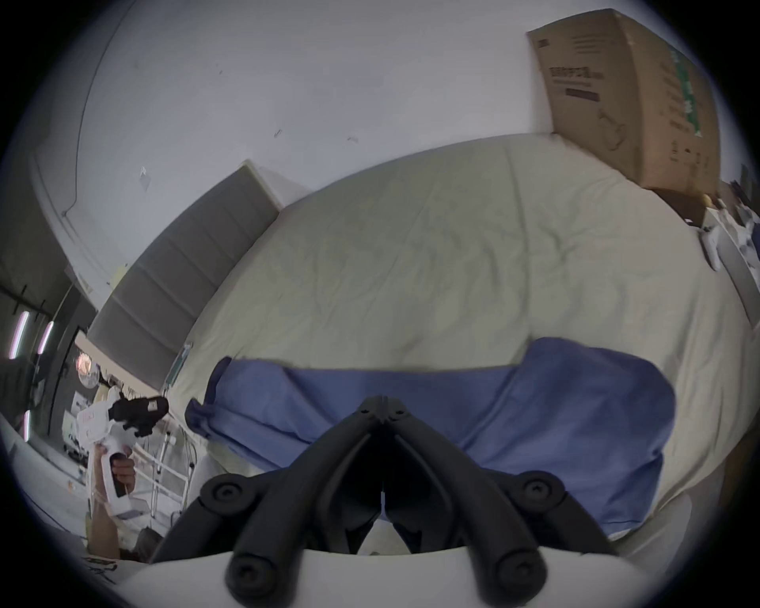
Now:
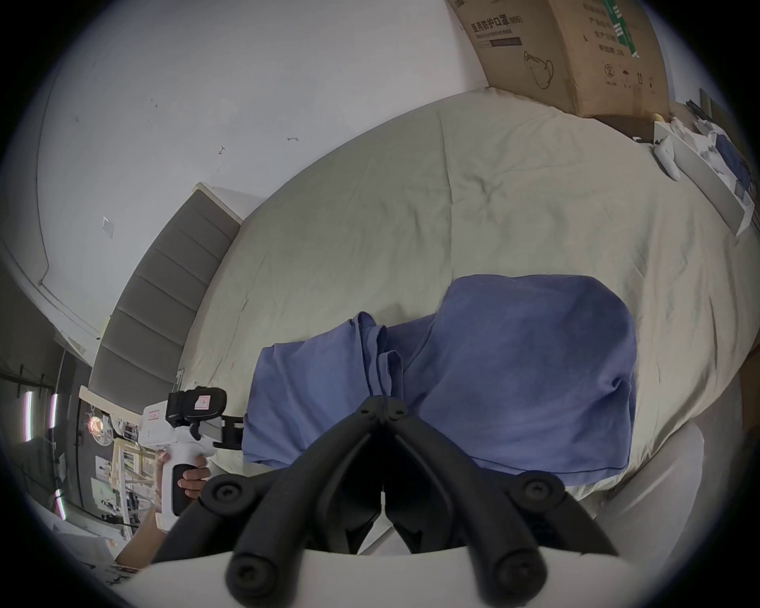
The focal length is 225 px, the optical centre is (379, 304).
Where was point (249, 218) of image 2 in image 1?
[292, 207]
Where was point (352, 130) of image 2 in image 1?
[414, 145]
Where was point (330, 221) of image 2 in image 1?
[392, 236]
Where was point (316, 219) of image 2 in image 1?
[375, 229]
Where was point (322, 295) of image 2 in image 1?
[381, 315]
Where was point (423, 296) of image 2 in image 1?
[498, 345]
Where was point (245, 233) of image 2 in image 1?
[285, 221]
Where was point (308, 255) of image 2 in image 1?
[364, 266]
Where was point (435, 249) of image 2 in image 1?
[511, 298]
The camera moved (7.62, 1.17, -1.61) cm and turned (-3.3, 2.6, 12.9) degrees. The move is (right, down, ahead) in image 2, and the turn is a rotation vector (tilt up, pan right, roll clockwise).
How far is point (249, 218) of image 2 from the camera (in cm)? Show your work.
In image 1: (292, 207)
Lens distortion: too large to triangulate
Estimated depth ≈ 103.5 cm
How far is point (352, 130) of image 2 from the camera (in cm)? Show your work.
In image 1: (414, 145)
Lens distortion: too large to triangulate
Estimated depth ≈ 81.5 cm
